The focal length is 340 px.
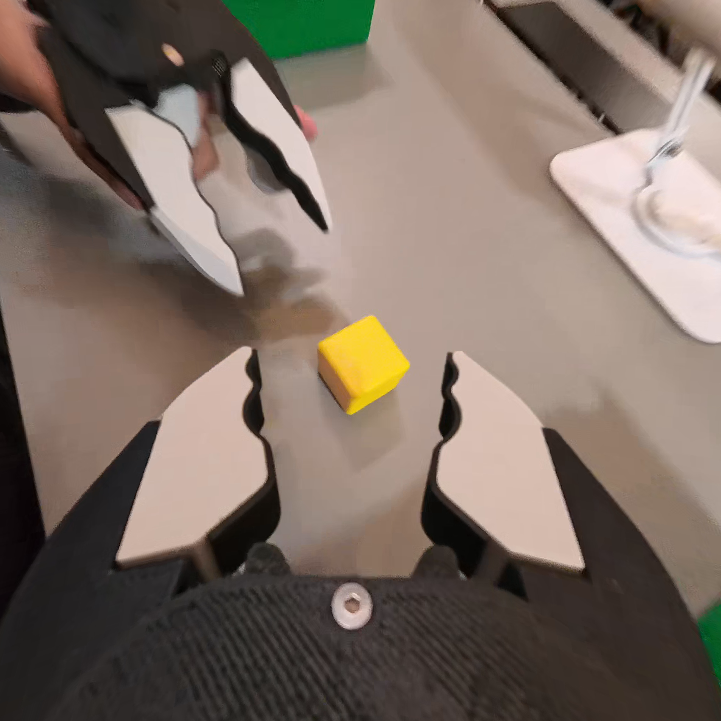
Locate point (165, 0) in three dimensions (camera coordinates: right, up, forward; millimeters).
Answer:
(-88, 163, 157)

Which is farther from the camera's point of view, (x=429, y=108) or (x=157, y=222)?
(x=429, y=108)

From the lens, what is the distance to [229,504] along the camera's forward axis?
0.222ft

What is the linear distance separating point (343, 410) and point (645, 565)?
0.572 feet

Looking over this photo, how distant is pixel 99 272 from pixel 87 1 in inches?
6.13

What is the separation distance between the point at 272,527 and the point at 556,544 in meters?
0.058

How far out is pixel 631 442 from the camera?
24.7 cm

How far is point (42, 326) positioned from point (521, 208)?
39.6cm

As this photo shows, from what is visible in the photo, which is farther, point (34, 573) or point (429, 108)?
point (429, 108)

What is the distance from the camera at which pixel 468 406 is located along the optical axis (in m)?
0.098

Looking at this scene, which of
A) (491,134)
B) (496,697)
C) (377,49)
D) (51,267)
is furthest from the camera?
(377,49)

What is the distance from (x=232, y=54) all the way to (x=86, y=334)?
0.626 ft

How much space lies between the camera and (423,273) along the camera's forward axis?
11.16 inches

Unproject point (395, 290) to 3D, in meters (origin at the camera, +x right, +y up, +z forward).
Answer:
(0.028, 0.055, 0.274)

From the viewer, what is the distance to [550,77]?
416 mm

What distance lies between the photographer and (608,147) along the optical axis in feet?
1.216

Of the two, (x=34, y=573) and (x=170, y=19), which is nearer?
(x=34, y=573)

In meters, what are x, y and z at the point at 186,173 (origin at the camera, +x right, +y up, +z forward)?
(-0.084, 0.090, 0.166)

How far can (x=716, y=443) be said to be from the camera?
0.255 metres

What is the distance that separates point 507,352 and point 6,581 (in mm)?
353

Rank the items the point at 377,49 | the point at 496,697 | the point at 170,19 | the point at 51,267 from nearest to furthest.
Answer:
1. the point at 496,697
2. the point at 170,19
3. the point at 51,267
4. the point at 377,49

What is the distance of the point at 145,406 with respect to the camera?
215mm

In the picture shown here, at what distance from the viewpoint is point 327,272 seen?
272 millimetres
